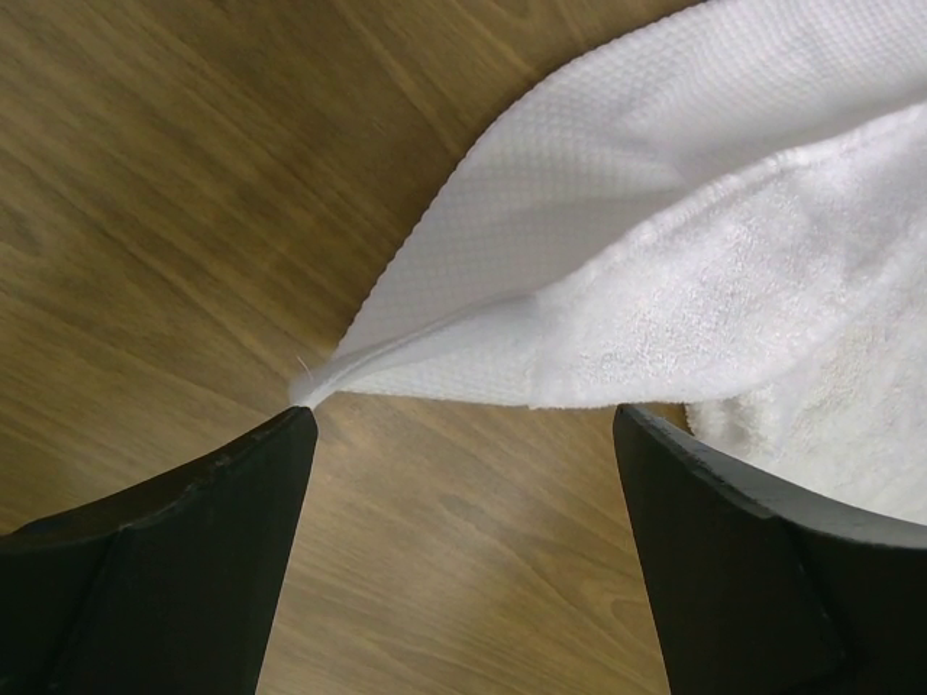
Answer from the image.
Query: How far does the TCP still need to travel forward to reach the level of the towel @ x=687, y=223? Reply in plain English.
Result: 75 mm.
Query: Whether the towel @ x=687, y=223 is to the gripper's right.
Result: Yes
